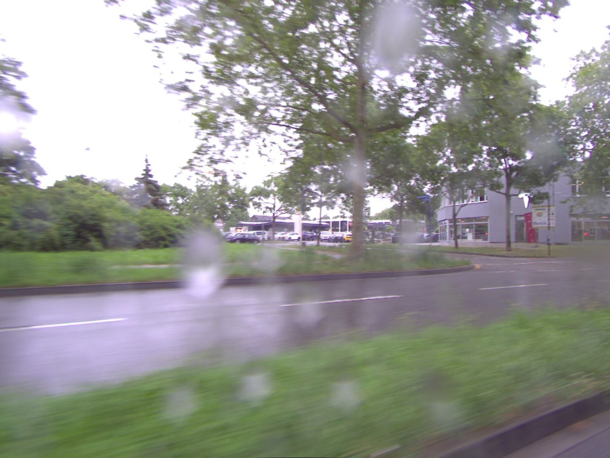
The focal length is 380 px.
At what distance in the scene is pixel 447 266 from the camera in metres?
14.2

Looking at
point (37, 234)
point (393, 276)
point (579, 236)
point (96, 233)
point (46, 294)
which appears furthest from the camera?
point (579, 236)

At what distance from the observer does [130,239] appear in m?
24.1

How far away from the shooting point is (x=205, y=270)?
386 inches

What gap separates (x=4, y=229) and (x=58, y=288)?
13.6m

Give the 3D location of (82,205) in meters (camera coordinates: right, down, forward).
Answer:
(-12.69, -1.29, 21.29)

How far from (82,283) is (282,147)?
512 inches

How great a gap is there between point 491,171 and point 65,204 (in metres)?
34.7

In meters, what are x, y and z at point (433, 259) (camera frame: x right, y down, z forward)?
(4.91, 1.13, 14.34)

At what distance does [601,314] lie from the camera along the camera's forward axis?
4.91 meters

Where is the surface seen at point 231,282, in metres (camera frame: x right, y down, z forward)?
(-1.98, 1.38, 10.05)

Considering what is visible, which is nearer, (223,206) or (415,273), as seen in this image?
(415,273)

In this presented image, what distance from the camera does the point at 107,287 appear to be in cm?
851

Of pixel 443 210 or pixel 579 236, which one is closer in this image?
pixel 579 236

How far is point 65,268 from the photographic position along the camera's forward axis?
8.46 metres

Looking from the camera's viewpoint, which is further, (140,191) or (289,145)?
(140,191)

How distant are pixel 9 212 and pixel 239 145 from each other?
12.0m

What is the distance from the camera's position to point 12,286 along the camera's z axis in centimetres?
759

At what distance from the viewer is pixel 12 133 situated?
1046cm

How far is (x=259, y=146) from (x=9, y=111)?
9120mm

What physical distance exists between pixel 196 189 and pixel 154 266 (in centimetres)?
4652

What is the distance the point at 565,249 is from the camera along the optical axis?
28225 mm

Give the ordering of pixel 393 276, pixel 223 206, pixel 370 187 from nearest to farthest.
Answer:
pixel 393 276 < pixel 370 187 < pixel 223 206
